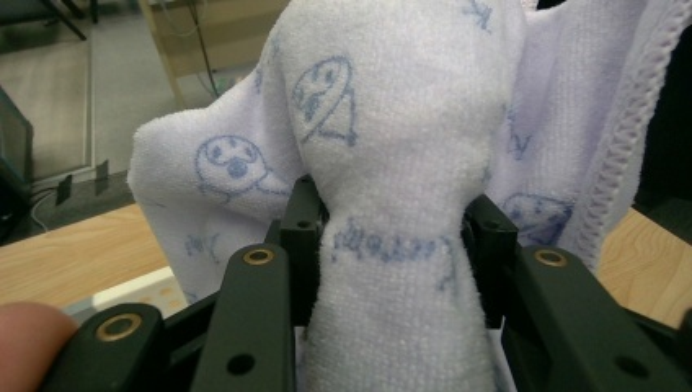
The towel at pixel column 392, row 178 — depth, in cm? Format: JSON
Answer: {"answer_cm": 7.7}
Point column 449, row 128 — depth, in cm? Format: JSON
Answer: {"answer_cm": 7.7}
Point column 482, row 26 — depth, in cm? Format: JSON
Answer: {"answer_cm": 8.5}
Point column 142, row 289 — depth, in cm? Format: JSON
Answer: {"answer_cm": 24.6}
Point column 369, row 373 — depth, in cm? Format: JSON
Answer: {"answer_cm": 7.0}
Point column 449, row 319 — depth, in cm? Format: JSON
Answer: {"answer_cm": 7.0}
